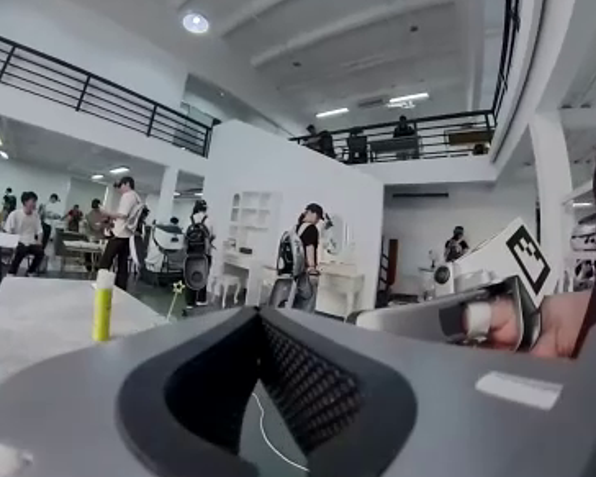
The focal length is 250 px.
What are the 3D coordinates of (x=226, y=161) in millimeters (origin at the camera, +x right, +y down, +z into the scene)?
(-1487, -1605, 4864)

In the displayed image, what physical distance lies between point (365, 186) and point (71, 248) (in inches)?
185.03

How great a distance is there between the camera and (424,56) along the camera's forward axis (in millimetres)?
5249

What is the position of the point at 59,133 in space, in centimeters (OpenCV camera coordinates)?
(-388.8, -156.8, 267.3)

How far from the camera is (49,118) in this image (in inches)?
96.43

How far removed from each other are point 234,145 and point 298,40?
11.149 feet

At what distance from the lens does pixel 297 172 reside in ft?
13.09

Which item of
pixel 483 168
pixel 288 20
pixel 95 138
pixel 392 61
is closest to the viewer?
pixel 95 138

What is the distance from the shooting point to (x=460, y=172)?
158.65 inches

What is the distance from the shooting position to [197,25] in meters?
3.32

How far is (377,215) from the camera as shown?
3386mm

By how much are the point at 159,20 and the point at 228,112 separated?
3680mm

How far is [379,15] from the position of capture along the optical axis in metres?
4.05

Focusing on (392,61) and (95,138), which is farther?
(392,61)

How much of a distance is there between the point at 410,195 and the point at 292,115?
16.518 feet

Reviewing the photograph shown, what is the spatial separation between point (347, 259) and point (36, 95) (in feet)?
18.28

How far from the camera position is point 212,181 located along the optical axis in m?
5.09

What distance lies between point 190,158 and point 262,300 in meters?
3.41

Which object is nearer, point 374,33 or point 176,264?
point 176,264

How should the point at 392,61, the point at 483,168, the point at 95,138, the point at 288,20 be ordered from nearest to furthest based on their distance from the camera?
the point at 95,138 < the point at 483,168 < the point at 288,20 < the point at 392,61

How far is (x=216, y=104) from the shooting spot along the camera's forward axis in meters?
6.83

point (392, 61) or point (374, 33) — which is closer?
point (374, 33)

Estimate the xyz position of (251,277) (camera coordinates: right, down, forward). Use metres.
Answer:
(-0.703, 0.616, 3.797)
